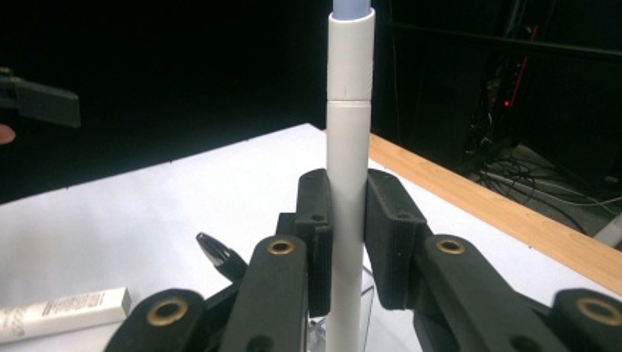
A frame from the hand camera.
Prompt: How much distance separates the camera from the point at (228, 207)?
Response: 0.380 m

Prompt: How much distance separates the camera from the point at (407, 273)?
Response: 0.073 m

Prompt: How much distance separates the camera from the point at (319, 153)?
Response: 0.505 m

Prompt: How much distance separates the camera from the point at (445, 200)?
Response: 0.393 m

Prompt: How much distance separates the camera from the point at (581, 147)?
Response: 1.511 m

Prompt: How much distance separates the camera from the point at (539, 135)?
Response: 1.722 m

